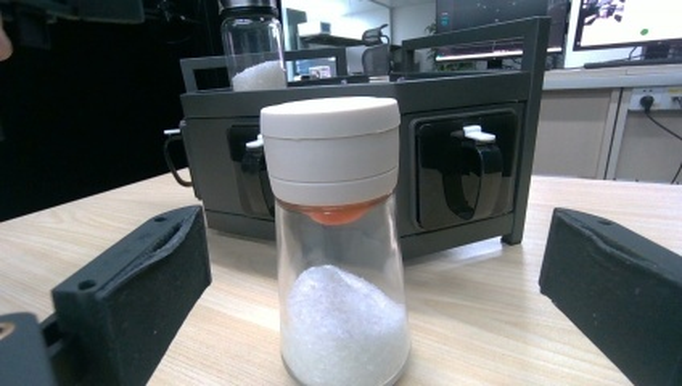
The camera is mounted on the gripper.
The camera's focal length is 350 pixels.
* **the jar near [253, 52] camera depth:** 13.1 inches
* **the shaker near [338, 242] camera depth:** 5.5 inches
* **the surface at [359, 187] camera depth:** 5.1 inches
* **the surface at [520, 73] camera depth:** 9.9 inches
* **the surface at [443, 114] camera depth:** 9.4 inches
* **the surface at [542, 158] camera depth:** 62.5 inches
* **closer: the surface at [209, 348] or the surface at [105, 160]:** the surface at [209, 348]
